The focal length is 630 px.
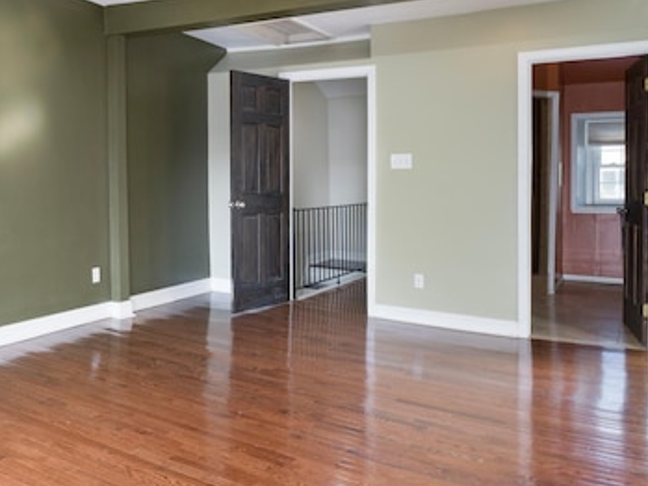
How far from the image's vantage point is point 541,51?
499 centimetres

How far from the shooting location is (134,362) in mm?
4117

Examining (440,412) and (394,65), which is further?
(394,65)

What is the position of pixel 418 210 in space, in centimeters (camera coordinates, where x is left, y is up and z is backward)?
(-77, 28, -547)

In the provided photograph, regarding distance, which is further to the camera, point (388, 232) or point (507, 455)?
point (388, 232)

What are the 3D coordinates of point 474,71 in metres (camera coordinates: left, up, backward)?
(-1.17, 1.37, -5.17)

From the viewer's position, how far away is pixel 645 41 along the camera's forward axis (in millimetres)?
4757

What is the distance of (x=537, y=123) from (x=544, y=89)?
0.37 meters

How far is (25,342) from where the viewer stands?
4.45 meters

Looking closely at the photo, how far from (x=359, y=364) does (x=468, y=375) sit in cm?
68

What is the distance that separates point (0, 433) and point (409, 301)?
3494 mm

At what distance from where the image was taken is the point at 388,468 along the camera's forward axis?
9.30 feet

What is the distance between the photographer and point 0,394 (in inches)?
135

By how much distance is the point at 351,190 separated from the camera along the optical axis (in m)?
9.03

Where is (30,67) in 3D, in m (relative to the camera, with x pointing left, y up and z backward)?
(2.20, 1.32, -4.41)

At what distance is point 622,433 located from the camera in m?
3.37

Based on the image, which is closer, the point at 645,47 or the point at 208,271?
the point at 645,47

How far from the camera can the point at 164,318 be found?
17.7 ft

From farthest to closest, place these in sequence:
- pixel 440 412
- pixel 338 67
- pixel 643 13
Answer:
pixel 338 67 → pixel 643 13 → pixel 440 412

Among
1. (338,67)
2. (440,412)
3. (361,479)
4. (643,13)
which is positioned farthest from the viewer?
(338,67)

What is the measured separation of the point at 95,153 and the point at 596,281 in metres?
5.86

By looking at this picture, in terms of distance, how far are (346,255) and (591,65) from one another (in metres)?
3.75

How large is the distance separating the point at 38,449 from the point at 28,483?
31 centimetres
